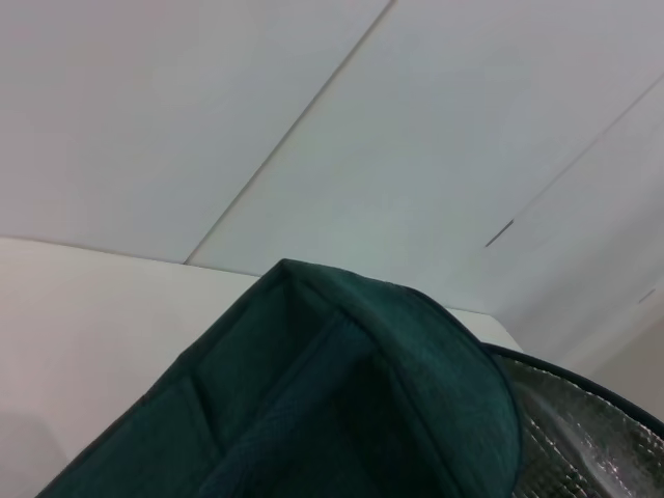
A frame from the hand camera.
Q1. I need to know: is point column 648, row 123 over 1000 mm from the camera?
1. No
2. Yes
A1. 1.

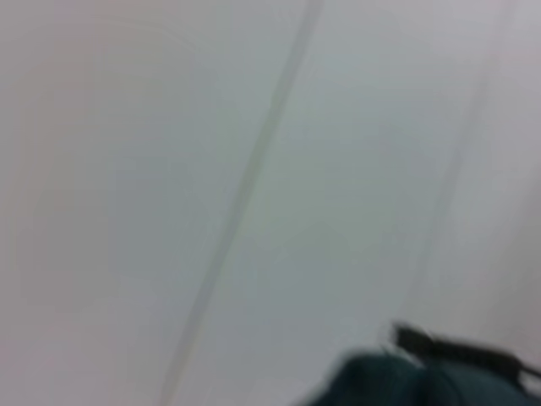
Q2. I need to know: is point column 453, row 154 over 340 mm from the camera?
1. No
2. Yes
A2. 2.

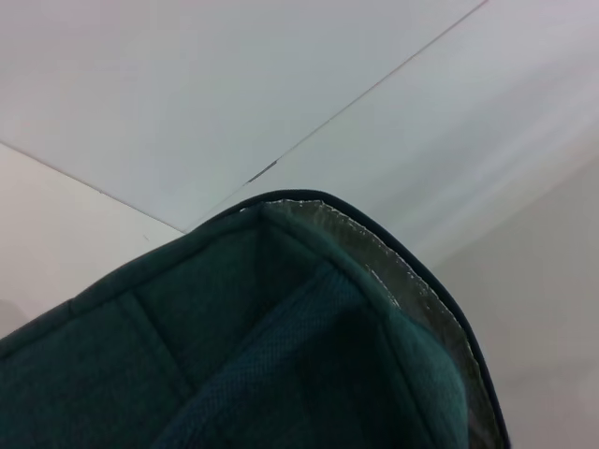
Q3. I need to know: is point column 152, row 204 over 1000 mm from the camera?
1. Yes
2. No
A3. 2.

